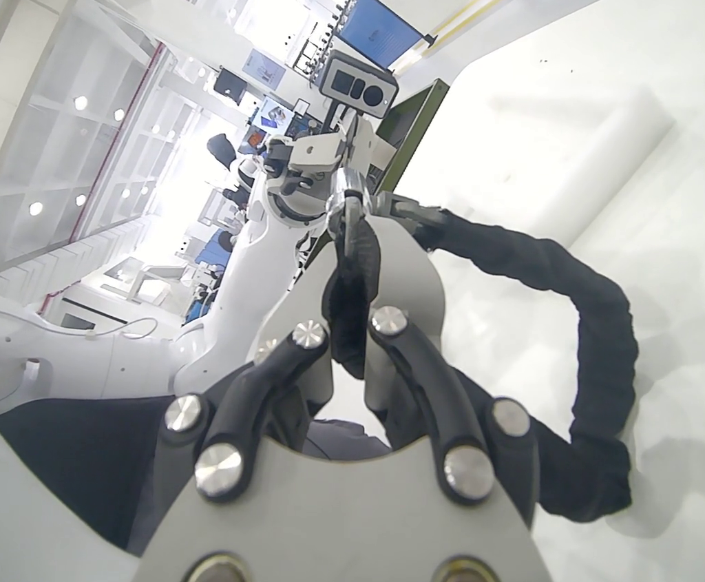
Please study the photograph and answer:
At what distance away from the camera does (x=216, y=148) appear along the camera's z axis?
7.655ft

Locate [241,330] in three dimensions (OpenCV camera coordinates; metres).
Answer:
(-0.135, 0.049, 0.414)

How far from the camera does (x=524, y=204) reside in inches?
13.54

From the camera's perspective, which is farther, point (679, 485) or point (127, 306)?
point (127, 306)

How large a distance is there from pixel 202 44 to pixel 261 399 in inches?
213.08

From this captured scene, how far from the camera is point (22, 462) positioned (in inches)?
11.28

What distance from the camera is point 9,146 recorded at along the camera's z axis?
12.048 ft

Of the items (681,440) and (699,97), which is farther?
(699,97)

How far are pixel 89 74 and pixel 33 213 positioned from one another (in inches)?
87.81

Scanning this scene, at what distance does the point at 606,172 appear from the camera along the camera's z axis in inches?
10.27

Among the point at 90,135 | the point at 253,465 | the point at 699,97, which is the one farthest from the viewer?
the point at 90,135

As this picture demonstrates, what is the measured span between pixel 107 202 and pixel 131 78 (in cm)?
227.2

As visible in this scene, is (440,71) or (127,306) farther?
(127,306)

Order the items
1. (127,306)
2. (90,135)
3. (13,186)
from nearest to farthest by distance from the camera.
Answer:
1. (13,186)
2. (90,135)
3. (127,306)

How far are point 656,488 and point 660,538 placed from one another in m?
0.026

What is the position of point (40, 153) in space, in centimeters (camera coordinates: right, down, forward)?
(-440.5, -190.2, 418.9)

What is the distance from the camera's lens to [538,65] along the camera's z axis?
427mm

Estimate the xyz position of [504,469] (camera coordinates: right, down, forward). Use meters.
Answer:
(0.029, 0.034, 0.066)

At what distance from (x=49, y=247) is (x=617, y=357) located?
285.91 inches

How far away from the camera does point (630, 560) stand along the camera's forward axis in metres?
0.189

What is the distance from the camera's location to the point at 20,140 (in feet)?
12.433

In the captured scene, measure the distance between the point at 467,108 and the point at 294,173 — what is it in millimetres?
472

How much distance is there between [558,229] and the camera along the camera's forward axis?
285 millimetres
